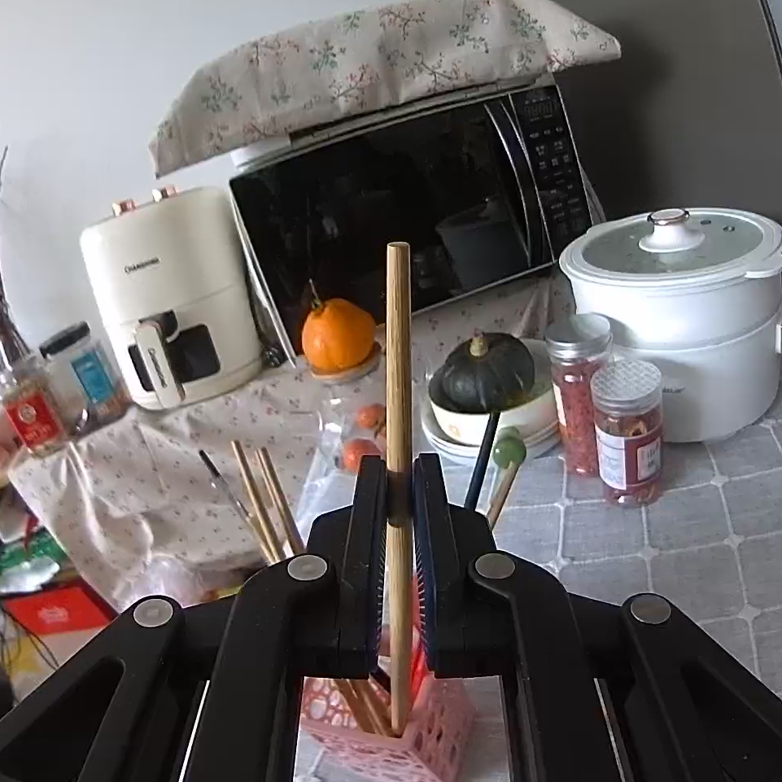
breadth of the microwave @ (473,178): 26 centimeters.
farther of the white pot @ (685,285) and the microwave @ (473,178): The microwave.
